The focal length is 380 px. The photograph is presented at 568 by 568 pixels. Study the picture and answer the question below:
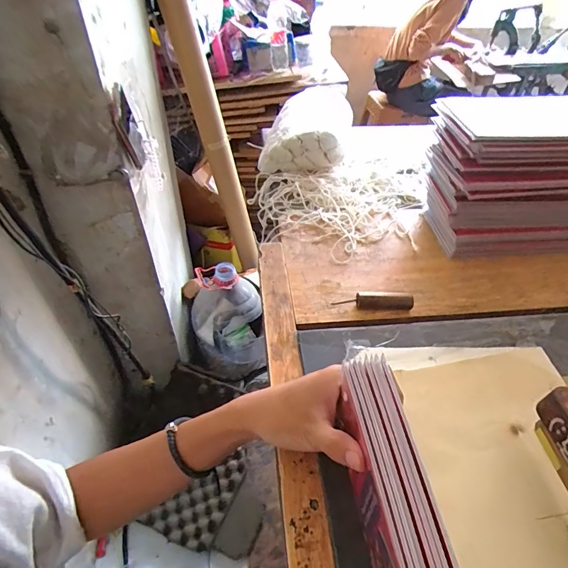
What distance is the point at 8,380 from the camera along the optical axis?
697 millimetres

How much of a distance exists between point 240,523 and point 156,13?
147.0 cm

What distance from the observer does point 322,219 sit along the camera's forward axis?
0.564m

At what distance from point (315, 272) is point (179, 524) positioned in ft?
2.985

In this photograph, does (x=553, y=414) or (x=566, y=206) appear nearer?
(x=553, y=414)

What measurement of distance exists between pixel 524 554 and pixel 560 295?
330 mm

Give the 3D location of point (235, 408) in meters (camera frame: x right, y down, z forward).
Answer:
(-0.043, 0.111, 0.338)

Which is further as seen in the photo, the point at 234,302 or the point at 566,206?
the point at 234,302

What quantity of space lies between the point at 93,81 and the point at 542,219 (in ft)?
2.498

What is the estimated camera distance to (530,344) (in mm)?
426

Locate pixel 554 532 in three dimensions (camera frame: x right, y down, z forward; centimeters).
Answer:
(21.2, 19.5, 29.8)

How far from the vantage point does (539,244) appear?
0.548 m

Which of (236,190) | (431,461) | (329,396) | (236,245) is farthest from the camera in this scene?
(236,245)

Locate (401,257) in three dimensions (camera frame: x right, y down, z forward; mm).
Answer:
(164, -37, 531)

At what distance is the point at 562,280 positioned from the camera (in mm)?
515

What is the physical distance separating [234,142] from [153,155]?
2.522 ft

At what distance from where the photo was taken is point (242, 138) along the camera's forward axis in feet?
5.046

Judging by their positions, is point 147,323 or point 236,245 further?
point 236,245

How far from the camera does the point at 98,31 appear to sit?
25.75 inches

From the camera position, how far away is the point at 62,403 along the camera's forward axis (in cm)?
87.3

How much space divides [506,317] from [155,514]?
1.035 m

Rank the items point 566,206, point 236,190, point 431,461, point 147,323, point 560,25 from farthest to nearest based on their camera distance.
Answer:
point 560,25 > point 236,190 > point 147,323 > point 566,206 > point 431,461

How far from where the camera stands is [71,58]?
64.9 centimetres
